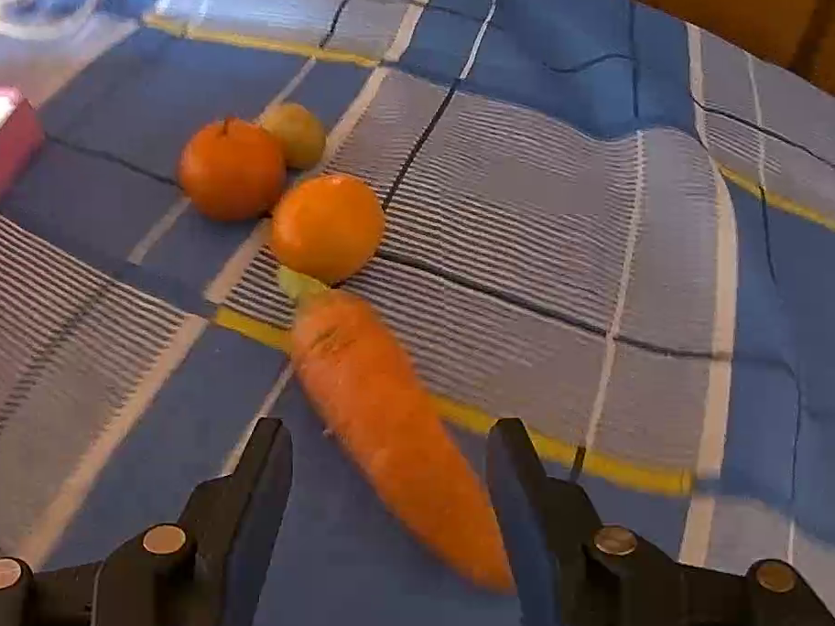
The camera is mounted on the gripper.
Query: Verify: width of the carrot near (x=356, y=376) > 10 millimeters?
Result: yes
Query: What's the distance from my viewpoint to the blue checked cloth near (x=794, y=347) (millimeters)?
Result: 178 millimeters
